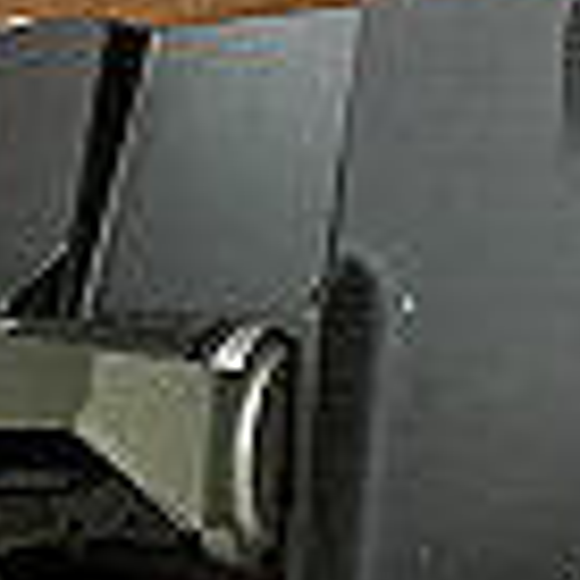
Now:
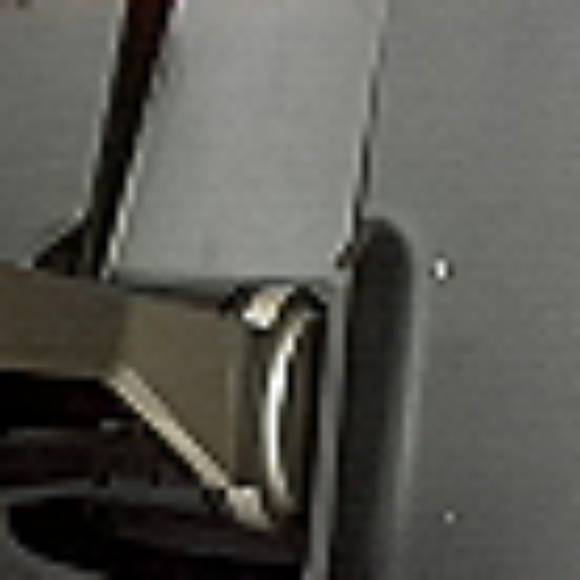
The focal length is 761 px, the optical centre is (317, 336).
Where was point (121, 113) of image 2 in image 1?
[98, 150]
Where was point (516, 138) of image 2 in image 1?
[485, 175]
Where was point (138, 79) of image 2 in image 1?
[115, 115]
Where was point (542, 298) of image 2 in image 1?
[511, 334]
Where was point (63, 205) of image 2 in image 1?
[37, 247]
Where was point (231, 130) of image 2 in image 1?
[207, 164]
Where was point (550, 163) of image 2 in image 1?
[518, 200]
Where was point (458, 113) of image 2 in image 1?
[427, 150]
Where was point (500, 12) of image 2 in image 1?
[467, 50]
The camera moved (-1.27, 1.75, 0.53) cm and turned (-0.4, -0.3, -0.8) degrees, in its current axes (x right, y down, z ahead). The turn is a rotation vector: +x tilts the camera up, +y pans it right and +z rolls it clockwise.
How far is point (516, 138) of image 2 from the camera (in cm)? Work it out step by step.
Same point in image 1: (485, 175)
Lens distortion: small
Without the rotation = (485, 175) rotated by (0.4, 0.3, 0.8) degrees = (492, 172)
Disparity in y = 172 - 138 = 34 px
Pixels from centre = 172 - 336 = -164 px
Depth = (focal length × move down - pixels from centre × move ahead) / disparity = (761 × 1.75 - (-164) × 0.53) / 34 = (1331.75 - (-86.92)) / 34 = 1418.67 / 34 = 41.7 cm
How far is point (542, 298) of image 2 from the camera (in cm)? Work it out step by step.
Same point in image 1: (511, 334)
Lens distortion: small
Without the rotation = (511, 334) rotated by (0.4, 0.3, 0.8) degrees = (515, 331)
Disparity in y = 331 - 298 = 33 px
Pixels from centre = 331 - 336 = -5 px
Depth = (focal length × move down - pixels from centre × move ahead) / disparity = (761 × 1.75 - (-5) × 0.53) / 33 = (1331.75 - (-2.65)) / 33 = 1334.4 / 33 = 40.4 cm
